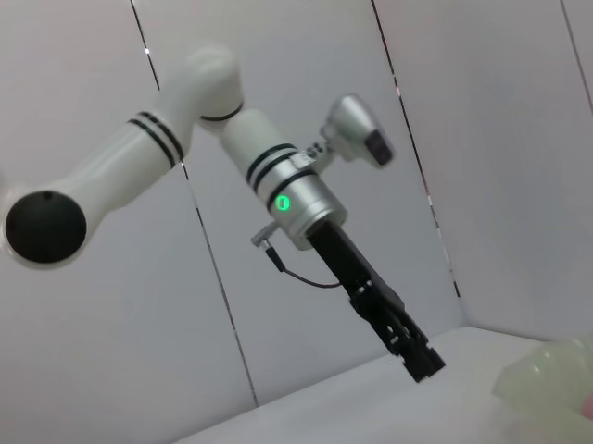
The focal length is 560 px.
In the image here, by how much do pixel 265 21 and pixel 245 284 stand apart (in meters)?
0.448

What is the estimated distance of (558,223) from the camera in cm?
75.0

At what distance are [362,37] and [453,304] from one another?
0.512 m

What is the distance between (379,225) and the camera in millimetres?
1004

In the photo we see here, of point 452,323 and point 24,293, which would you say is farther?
point 452,323

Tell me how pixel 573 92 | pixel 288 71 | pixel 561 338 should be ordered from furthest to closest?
pixel 288 71 → pixel 561 338 → pixel 573 92

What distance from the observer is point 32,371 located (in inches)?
33.10

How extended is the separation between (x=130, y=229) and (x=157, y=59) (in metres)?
0.279

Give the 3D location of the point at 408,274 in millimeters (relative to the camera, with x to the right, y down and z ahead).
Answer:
(191, 92, 1015)

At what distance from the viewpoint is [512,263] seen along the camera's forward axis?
0.862m

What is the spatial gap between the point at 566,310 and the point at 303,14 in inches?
25.04

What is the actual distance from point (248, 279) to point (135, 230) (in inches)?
7.80

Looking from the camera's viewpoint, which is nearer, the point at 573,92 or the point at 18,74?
the point at 573,92

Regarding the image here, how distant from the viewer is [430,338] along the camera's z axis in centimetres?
101.5

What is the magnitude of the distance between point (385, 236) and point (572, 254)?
33.4cm

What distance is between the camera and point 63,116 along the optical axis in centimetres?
86.7

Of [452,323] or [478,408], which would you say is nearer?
[478,408]

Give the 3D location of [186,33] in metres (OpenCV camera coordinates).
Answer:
(-0.190, -0.311, 0.925)

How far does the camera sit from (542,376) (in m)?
0.619

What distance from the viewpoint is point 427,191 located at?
1.028 m

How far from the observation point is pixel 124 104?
0.893m

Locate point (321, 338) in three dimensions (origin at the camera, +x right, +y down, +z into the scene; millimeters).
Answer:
(33, 198, 967)

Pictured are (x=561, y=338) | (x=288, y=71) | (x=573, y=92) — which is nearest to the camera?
(x=573, y=92)
